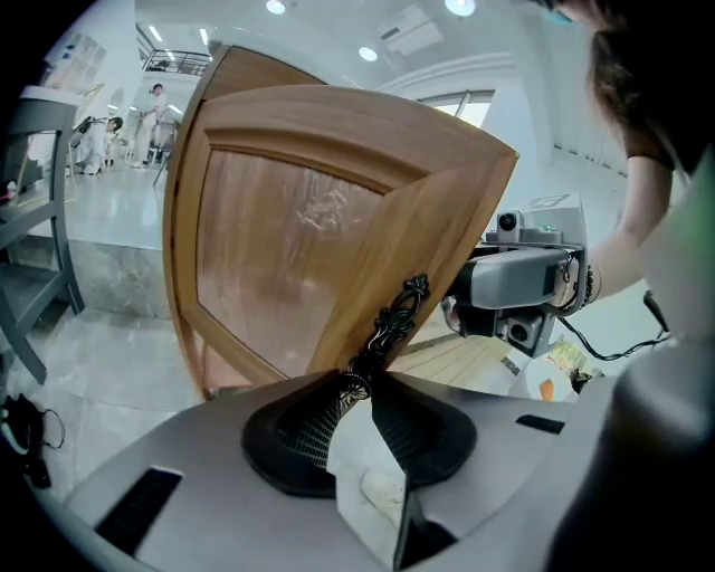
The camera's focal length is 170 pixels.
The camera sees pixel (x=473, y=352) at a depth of 1.228 m.
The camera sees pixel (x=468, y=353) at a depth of 1.181 m.
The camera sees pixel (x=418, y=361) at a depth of 0.826 m.
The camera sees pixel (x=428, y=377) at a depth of 0.756 m.
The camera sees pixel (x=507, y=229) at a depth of 0.132 m.
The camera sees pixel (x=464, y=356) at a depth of 1.102 m.
